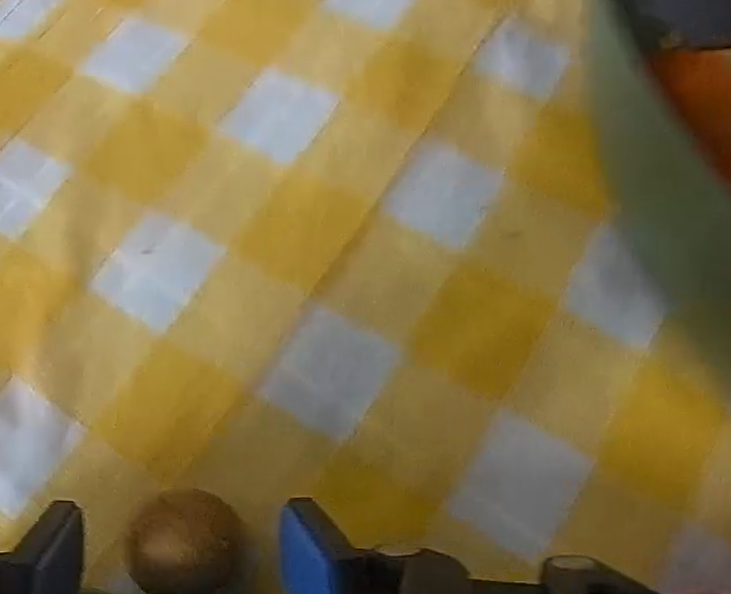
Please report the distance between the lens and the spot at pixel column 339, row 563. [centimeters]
About 10.7 centimeters from the camera.
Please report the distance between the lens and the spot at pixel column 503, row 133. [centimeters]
About 23.6 centimeters from the camera.
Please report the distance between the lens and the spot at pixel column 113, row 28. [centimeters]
About 25.5 centimeters from the camera.
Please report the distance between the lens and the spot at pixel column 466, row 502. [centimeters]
About 18.7 centimeters from the camera.
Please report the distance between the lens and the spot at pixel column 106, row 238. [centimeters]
About 21.7 centimeters from the camera.
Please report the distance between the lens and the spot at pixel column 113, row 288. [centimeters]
About 20.9 centimeters from the camera.
